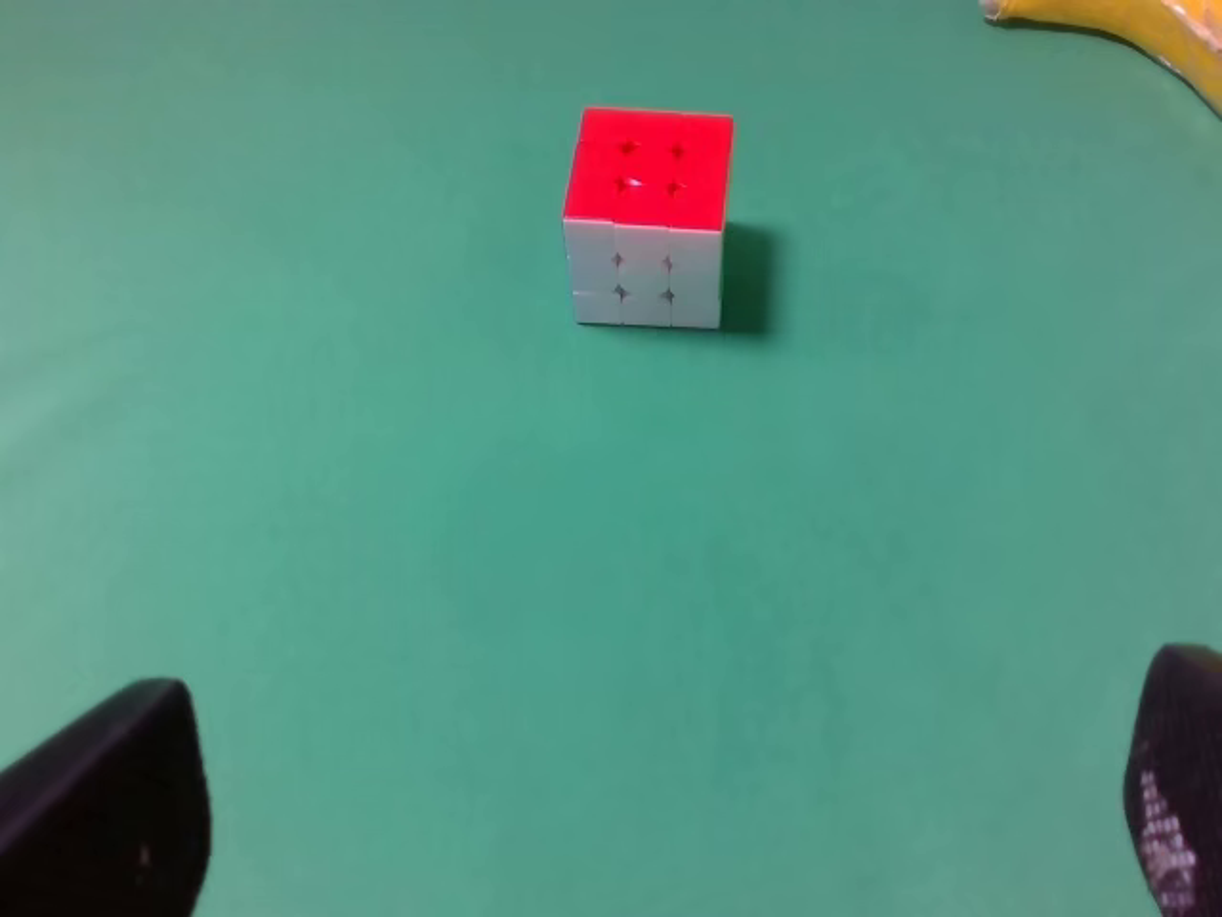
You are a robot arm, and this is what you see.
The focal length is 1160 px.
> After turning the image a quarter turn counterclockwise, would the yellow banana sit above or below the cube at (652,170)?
above
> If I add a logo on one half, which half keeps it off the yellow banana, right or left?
left
